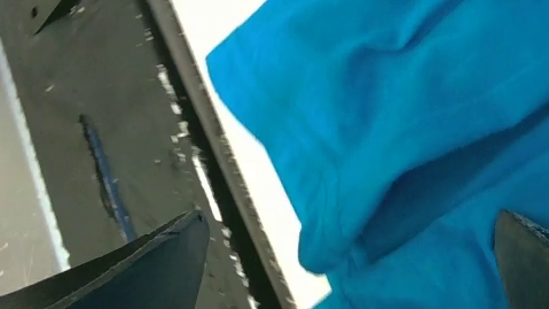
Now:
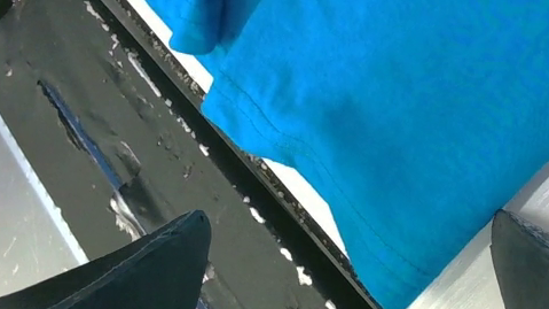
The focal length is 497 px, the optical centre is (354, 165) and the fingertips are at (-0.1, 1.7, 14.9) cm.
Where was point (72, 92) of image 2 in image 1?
[116, 149]
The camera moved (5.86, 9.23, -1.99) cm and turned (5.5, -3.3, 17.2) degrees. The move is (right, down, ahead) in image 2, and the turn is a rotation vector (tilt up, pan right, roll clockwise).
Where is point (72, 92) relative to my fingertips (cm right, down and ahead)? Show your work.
Same point in image 1: (116, 149)
Lens distortion: small
Corrected for the turn = (116, 149) rotated by (-5.5, 3.3, -17.2) degrees = (161, 262)
Disparity in y = 262 - 92 = 170 px
Pixels from centre = 262 - 165 = 97 px
Depth = (focal length * move down - pixels from centre * move ahead) / disparity = (497 * 9.23 - 97 * (-1.99)) / 170 = (4587.31 - (-193.03)) / 170 = 4780.34 / 170 = 28.1 cm
Right of the camera ≈ -16.1 cm
Down from the camera ≈ -4.2 cm
Offset = (right, down, depth) - fingertips = (-16.1, -4.2, 28.1) - (-0.1, 1.7, 14.9) = (-16.0, -5.9, 13.2) cm
Would closing now pinch that exact spot? no
